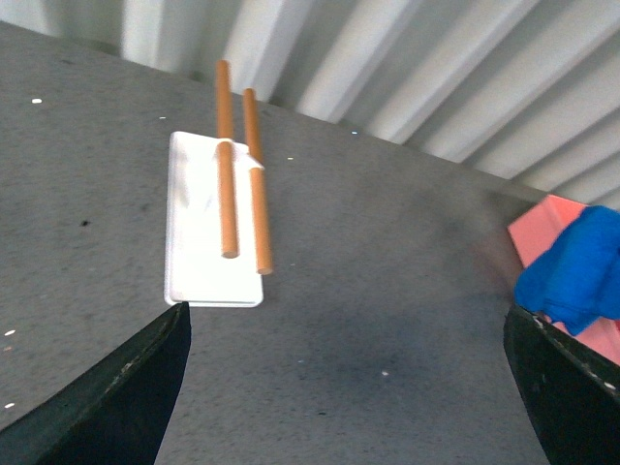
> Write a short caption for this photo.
A gripper hovers over a dark speckled surface with two brown sticks and a blue cloth in view.
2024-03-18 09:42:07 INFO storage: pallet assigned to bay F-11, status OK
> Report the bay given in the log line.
F-11
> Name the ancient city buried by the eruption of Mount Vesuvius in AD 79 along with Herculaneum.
Pompeii
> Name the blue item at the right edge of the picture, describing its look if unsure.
a crumpled blue cloth
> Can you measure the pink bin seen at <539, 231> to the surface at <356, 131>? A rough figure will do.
0.41 metres
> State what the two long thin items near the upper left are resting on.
a white tray or board
